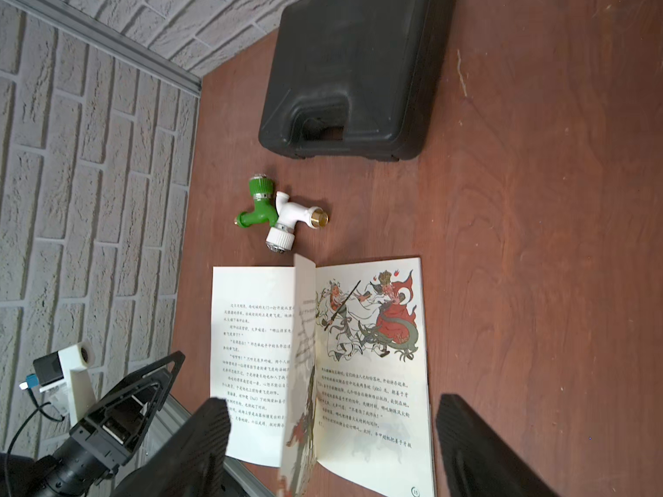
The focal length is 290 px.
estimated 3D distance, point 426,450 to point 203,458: 28.5 cm
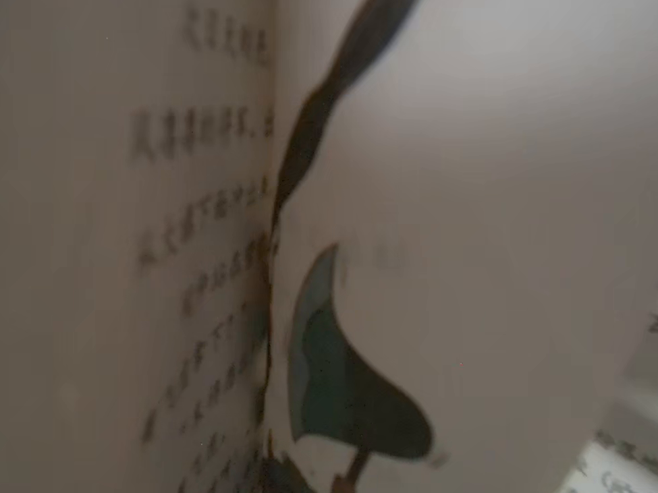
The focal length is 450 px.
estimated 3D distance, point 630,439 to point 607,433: 0.5 cm
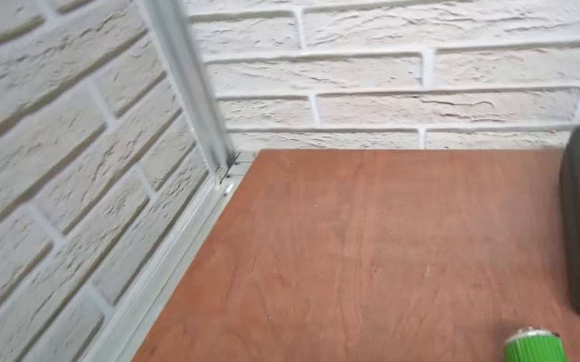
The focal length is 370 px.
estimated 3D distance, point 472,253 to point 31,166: 37.3 cm
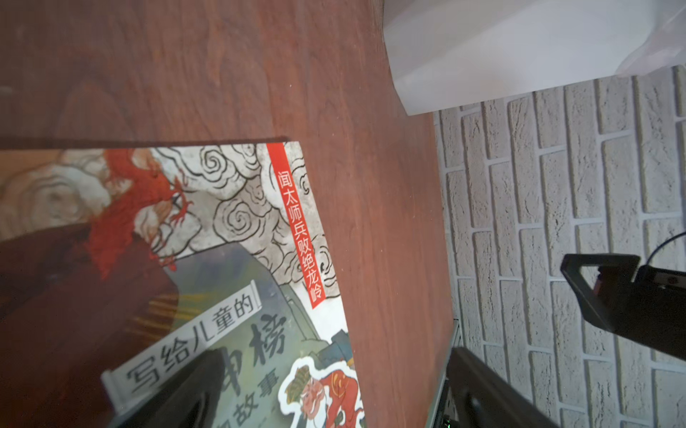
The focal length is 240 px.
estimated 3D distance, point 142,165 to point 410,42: 30.6 cm
